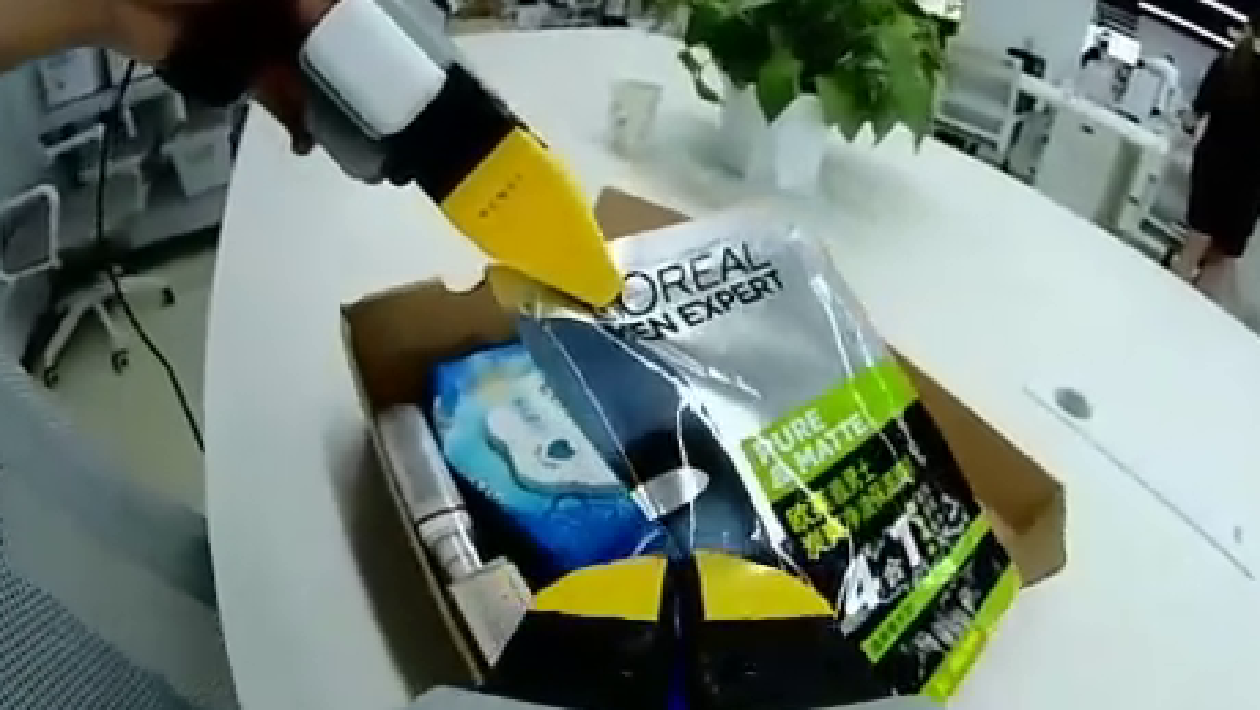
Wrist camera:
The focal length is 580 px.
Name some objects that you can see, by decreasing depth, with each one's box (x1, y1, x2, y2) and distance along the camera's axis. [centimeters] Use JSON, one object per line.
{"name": "white office chair", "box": [934, 44, 1022, 164], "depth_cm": 279.3}
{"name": "paper cup", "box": [608, 79, 663, 156], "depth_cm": 74.5}
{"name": "cardboard box", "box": [342, 189, 1066, 674], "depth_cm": 30.3}
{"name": "blue plastic packet", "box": [433, 343, 663, 587], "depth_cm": 27.3}

